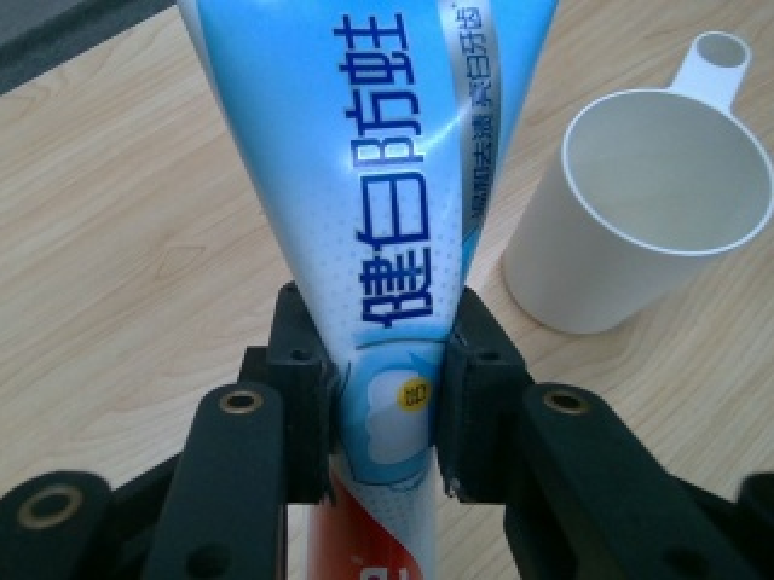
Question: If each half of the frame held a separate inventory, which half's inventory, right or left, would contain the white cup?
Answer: right

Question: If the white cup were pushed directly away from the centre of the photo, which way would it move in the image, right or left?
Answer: right

